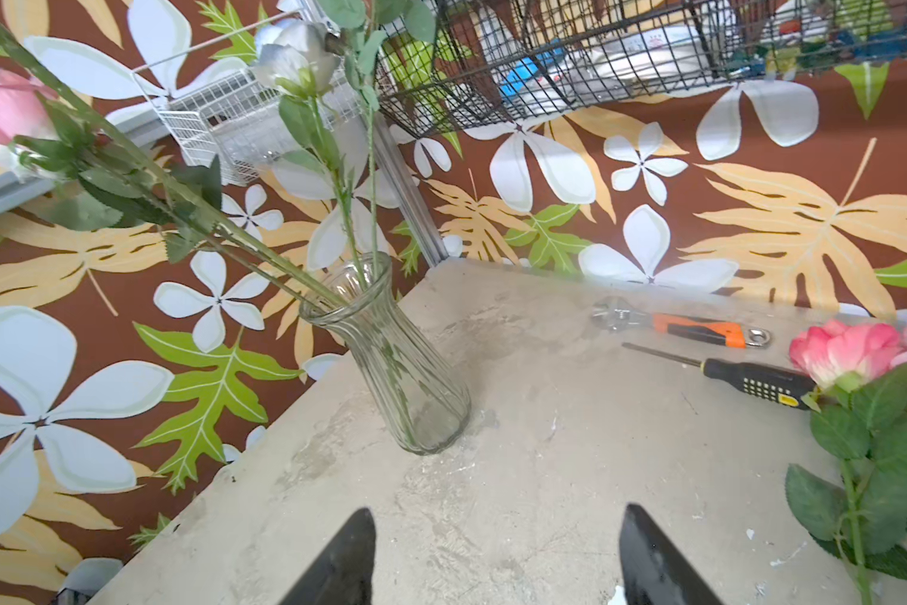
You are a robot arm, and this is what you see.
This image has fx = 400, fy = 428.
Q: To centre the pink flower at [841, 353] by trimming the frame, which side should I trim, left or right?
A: left
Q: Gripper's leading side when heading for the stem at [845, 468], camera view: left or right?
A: right
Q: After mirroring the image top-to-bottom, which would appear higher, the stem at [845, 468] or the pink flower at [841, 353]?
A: the stem
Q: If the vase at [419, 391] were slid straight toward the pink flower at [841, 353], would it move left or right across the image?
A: right
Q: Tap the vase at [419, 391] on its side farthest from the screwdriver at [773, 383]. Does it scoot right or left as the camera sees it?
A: right
